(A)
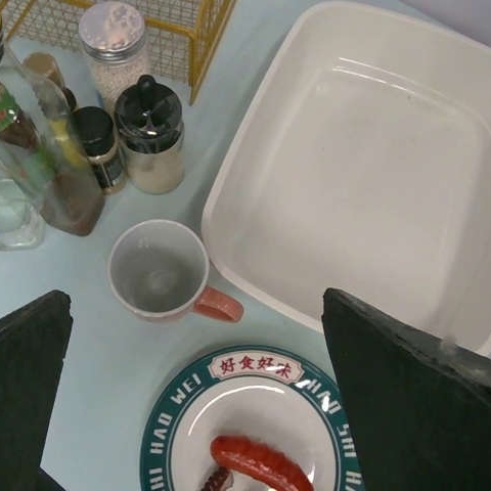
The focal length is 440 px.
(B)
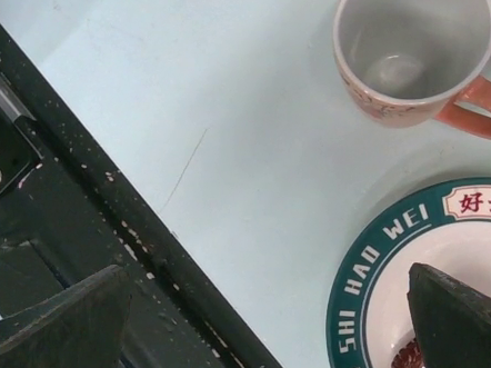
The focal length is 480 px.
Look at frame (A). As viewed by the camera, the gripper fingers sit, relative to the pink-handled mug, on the right.
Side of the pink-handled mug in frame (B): right.
